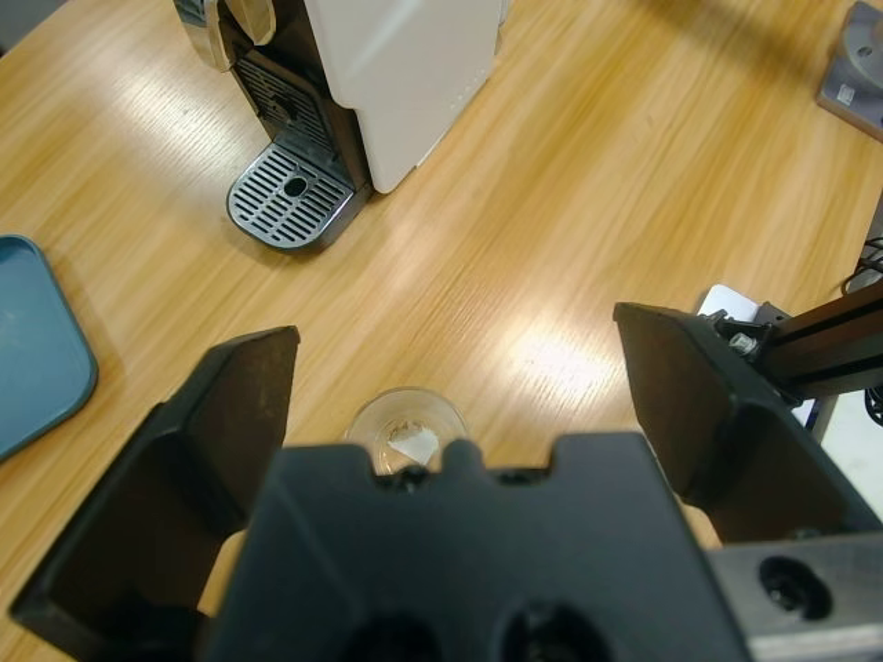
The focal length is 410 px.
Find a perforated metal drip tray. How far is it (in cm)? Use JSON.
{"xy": [283, 200], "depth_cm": 32.4}
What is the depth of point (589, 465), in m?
0.05
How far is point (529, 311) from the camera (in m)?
0.34
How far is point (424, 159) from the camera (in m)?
0.37
